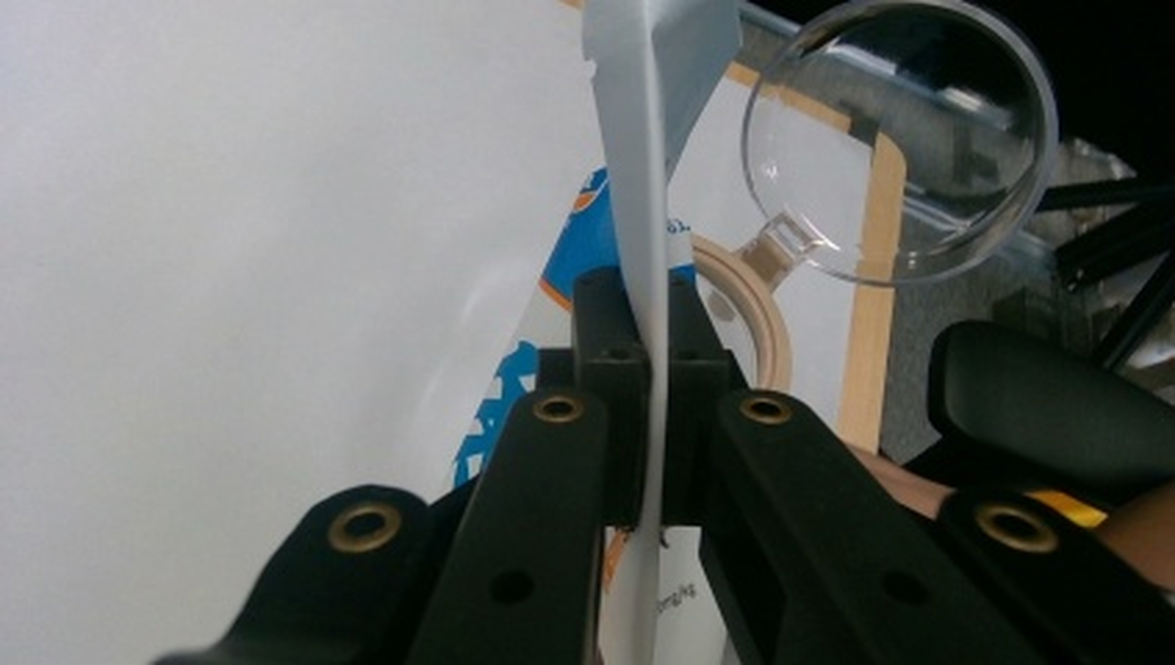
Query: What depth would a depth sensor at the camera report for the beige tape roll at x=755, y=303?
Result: 20.2 cm
